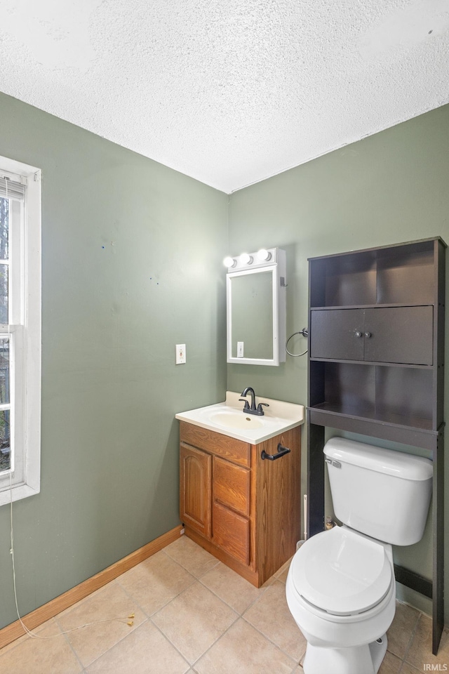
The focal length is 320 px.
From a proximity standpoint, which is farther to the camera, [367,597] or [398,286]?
[398,286]

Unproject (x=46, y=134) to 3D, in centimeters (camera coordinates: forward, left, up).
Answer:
(150, 84, 95)

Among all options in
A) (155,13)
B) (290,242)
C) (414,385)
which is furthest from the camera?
(290,242)

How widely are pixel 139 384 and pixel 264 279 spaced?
1015 mm

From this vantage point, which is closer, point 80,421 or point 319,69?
point 319,69

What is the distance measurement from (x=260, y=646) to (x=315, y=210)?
219 centimetres

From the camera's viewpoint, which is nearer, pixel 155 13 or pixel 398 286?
pixel 155 13

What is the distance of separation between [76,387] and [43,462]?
14.5 inches

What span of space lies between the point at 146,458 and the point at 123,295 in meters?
0.97

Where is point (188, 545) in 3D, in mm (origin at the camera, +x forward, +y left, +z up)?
(2027, 230, -1323)

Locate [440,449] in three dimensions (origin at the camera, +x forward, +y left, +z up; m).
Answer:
(1.38, -0.94, -0.49)

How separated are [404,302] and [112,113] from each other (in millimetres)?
1697

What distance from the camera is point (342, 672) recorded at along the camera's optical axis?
45.9 inches

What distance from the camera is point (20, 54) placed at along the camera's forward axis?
1.20 m

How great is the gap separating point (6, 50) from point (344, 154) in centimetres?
159

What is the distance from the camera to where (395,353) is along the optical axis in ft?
4.61

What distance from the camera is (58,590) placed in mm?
1545

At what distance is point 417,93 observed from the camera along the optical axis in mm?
1403

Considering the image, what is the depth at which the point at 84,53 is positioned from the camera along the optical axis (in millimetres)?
1207

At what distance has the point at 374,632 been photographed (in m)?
1.09

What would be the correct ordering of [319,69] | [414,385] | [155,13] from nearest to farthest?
[155,13]
[319,69]
[414,385]

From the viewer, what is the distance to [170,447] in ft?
6.73

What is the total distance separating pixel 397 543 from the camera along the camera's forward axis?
1.46m
